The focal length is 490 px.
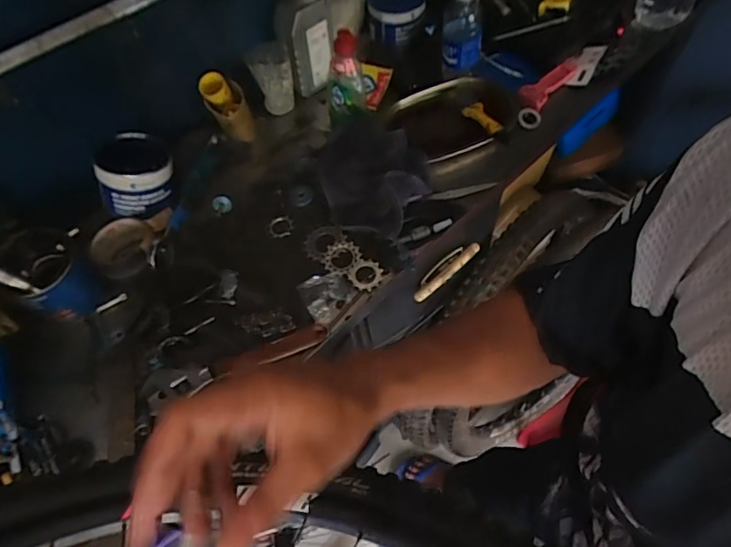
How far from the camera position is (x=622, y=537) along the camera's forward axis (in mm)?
359

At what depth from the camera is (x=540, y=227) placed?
0.96 m

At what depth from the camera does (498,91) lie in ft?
2.67

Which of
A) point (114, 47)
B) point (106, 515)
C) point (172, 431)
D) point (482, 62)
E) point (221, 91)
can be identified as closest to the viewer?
point (172, 431)

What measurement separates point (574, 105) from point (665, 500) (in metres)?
0.69

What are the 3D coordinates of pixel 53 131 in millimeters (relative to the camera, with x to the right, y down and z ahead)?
(-408, -186, 646)

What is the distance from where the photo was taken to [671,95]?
1.19 m

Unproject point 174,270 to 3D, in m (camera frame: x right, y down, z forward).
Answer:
(-0.268, -0.005, 0.691)

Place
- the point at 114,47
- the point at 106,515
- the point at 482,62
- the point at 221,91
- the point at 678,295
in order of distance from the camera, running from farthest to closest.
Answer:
1. the point at 482,62
2. the point at 221,91
3. the point at 114,47
4. the point at 106,515
5. the point at 678,295

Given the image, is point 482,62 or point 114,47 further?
point 482,62

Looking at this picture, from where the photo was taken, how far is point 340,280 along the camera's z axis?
66.6cm

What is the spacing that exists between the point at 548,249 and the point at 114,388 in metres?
0.72

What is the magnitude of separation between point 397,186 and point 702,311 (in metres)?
0.47

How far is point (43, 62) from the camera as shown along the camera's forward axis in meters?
0.58

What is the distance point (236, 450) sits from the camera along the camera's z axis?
0.29m

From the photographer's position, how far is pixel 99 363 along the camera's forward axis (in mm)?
639

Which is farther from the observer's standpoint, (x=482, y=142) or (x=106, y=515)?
(x=482, y=142)

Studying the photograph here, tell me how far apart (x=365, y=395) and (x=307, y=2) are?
2.161 ft

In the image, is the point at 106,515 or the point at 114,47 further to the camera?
the point at 114,47

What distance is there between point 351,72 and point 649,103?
2.729ft

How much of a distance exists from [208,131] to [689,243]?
0.69 m

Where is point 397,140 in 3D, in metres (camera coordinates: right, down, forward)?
(0.046, -0.190, 0.705)

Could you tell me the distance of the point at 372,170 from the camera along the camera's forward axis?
2.265 feet
